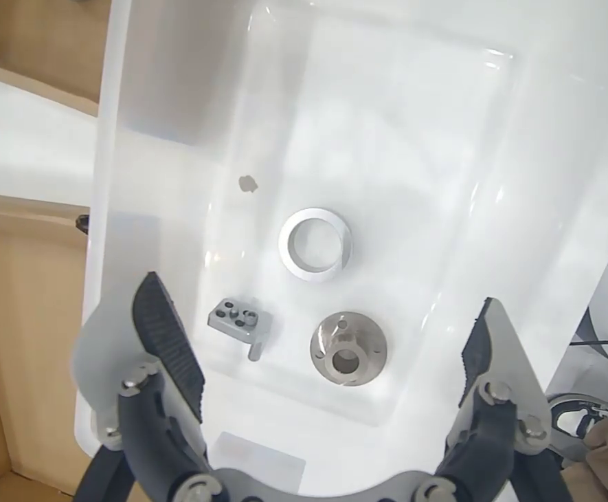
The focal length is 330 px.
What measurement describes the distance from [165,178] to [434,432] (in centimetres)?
25.8

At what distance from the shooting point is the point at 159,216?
0.621ft

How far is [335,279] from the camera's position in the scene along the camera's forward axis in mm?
234

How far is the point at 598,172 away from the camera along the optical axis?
0.19 meters

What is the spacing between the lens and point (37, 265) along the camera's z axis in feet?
0.93

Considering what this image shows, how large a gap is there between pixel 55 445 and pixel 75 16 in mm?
396

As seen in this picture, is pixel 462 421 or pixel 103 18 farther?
pixel 103 18

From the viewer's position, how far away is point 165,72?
0.16m

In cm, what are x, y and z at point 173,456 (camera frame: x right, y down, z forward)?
(-2.9, 4.6, 6.8)

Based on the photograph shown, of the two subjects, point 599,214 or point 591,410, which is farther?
point 591,410

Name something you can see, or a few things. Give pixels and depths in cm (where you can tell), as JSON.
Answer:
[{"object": "clear white tray", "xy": [157, 92]}, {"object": "metal ring", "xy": [317, 252]}, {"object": "flanged hub", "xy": [347, 349], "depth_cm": 22.1}, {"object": "small drilled block", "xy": [240, 322], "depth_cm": 23.2}]

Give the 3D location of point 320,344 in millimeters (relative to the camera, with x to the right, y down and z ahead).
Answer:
(12, 68, 235)

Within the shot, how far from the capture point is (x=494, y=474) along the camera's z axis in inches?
2.48

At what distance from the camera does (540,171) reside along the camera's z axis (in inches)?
7.84

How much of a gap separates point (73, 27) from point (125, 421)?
29.0 centimetres

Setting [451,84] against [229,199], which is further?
[229,199]

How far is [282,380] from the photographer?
25.4cm

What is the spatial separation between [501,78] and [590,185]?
0.08 m
